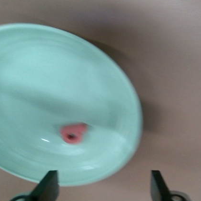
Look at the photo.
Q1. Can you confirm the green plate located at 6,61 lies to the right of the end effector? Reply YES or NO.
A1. NO.

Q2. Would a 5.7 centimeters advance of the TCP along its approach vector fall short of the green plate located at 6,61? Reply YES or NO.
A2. NO.

